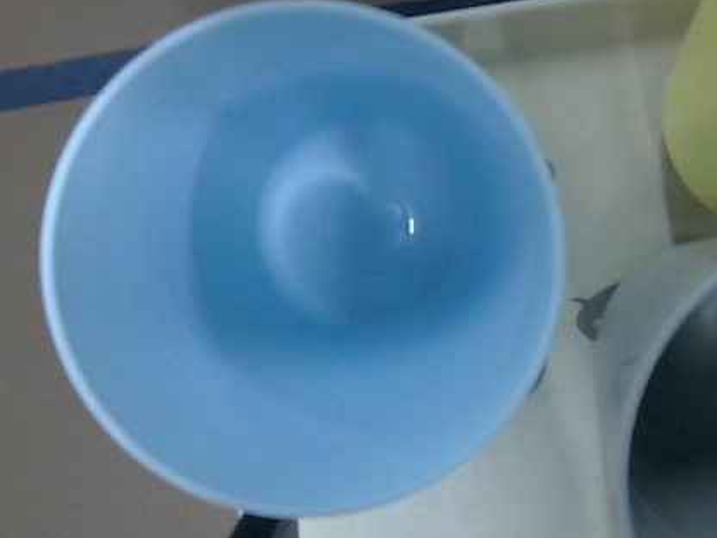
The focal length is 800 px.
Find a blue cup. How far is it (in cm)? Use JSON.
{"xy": [302, 247], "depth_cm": 19.3}
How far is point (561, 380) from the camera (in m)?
0.201
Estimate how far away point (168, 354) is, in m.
0.134
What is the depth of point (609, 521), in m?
0.204
